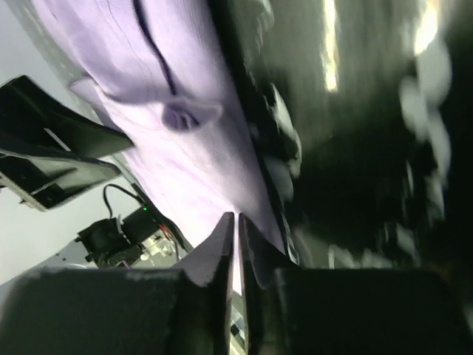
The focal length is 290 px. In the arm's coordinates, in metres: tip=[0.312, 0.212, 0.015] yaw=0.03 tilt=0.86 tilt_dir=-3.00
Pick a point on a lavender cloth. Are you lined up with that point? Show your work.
Lavender cloth: pixel (126, 84)
Going straight down, the gripper lands at: (249, 207)
Gap right in the image ≈ -0.082 m
Gap up in the image ≈ 0.039 m
Image right, in the arm's axes = (cos(yaw), sin(yaw)) = (cos(0.03), sin(0.03)) = (1.000, 0.030)
Image up, in the arm's axes = (-sin(yaw), cos(yaw)) = (-0.030, 1.000)
Move = gap right · image right + gap up · image up = -0.082 · (1.000, 0.030) + 0.039 · (-0.030, 1.000) = (-0.083, 0.037) m
Goal = tip + move = (0.312, 0.212) + (-0.083, 0.037) = (0.229, 0.249) m
Length of the move = √((-0.083)² + 0.037²) = 0.091 m
Lined up (within 0.02 m)? 0.091 ≥ 0.02, so no
